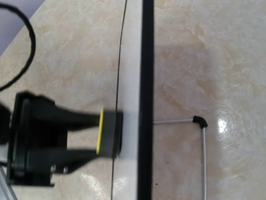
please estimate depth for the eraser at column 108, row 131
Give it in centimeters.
19.6 cm or so.
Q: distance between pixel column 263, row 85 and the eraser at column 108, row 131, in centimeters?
Approximately 26.2 cm.
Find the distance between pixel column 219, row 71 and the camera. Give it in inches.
About 14.2 in from the camera.
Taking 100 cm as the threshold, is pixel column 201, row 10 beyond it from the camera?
No
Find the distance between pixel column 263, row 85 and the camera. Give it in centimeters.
32.7 cm.
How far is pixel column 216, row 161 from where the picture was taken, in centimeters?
Roughly 32.4 cm.
